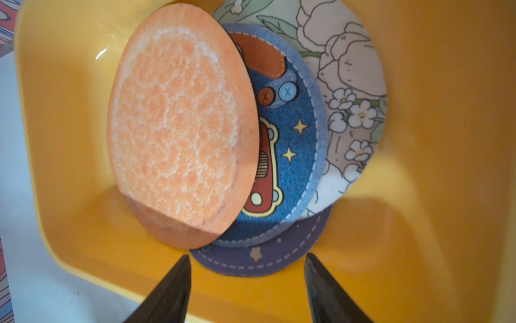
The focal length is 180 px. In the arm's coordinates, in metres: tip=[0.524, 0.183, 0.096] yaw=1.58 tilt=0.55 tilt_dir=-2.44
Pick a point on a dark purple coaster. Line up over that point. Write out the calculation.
Dark purple coaster: pixel (258, 260)
Going straight down, the gripper lands at: (277, 225)
Offset right in the image ≈ -0.015 m
Offset up in the image ≈ -0.029 m
Image right, in the arm's axes = (cos(yaw), sin(yaw)) = (cos(1.58), sin(1.58)) = (-0.009, 1.000)
Image up, in the arm's axes = (-sin(yaw), cos(yaw)) = (-1.000, -0.009)
Move = offset right * image right + offset up * image up = -0.015 * (-0.009, 1.000) + (-0.029) * (-1.000, -0.009) = (0.029, -0.015) m
New position = tip + move = (0.524, 0.183) + (0.029, -0.015) = (0.553, 0.168) m
Length of the move = sqrt(0.029^2 + (-0.015)^2) = 0.033 m
Lined up before moving (within 0.02 m)? 0.033 >= 0.02, so no
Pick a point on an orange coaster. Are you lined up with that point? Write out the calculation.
Orange coaster: pixel (183, 140)
Going straight down, the gripper lands at: (277, 225)
Offset right in the image ≈ -0.083 m
Offset up in the image ≈ 0.064 m
Image right, in the arm's axes = (cos(yaw), sin(yaw)) = (cos(1.58), sin(1.58)) = (-0.009, 1.000)
Image up, in the arm's axes = (-sin(yaw), cos(yaw)) = (-1.000, -0.009)
Move = offset right * image right + offset up * image up = -0.083 * (-0.009, 1.000) + 0.064 * (-1.000, -0.009) = (-0.063, -0.084) m
New position = tip + move = (0.524, 0.183) + (-0.063, -0.084) = (0.461, 0.099) m
Length of the move = sqrt((-0.063)^2 + (-0.084)^2) = 0.105 m
Lined up (within 0.02 m)? 0.105 >= 0.02, so no
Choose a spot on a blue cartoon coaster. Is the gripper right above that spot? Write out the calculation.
Blue cartoon coaster: pixel (287, 92)
Going straight down, the gripper lands at: (277, 225)
Offset right in the image ≈ 0.007 m
Offset up in the image ≈ 0.096 m
Image right, in the arm's axes = (cos(yaw), sin(yaw)) = (cos(1.58), sin(1.58)) = (-0.009, 1.000)
Image up, in the arm's axes = (-sin(yaw), cos(yaw)) = (-1.000, -0.009)
Move = offset right * image right + offset up * image up = 0.007 * (-0.009, 1.000) + 0.096 * (-1.000, -0.009) = (-0.096, 0.006) m
New position = tip + move = (0.524, 0.183) + (-0.096, 0.006) = (0.428, 0.189) m
Length of the move = sqrt((-0.096)^2 + 0.006^2) = 0.096 m
Lined up (within 0.02 m)? 0.096 >= 0.02, so no
